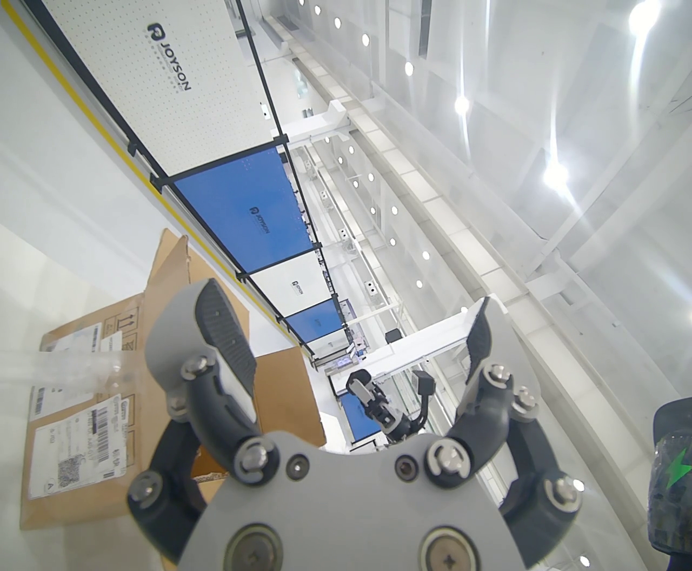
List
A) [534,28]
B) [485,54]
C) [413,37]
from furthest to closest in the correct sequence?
[413,37] → [485,54] → [534,28]

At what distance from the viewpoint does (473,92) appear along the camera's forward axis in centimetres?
792.0

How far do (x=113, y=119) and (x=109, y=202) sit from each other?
0.737 meters

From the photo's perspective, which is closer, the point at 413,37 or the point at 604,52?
the point at 604,52

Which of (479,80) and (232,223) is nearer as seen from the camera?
(232,223)

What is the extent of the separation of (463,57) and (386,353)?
31.694ft

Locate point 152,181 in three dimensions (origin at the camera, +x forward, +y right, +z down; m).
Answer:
(2.072, -1.671, -0.867)

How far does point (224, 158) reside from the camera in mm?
2198

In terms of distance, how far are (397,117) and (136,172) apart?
11377 mm

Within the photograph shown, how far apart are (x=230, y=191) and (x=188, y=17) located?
125.9 centimetres

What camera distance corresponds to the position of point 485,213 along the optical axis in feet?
30.082

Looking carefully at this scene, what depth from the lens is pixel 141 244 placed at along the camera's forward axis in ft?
5.359

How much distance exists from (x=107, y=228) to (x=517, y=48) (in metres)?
9.568

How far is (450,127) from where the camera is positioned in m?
9.189

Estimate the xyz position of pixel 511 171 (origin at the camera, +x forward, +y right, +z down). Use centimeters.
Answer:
(797.1, 498.9, -358.8)

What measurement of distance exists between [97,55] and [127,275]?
1.381 meters

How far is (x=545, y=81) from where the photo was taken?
19.973ft

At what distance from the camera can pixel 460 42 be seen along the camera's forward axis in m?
7.508

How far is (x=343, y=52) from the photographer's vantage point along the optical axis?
12024 mm

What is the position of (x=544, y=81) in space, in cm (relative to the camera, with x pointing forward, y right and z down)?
(610.5, 486.3, -520.1)

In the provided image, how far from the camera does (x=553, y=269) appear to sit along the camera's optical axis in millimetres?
8100

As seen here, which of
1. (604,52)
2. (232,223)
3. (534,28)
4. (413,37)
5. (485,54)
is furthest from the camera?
(413,37)

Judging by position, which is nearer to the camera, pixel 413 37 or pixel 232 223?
pixel 232 223
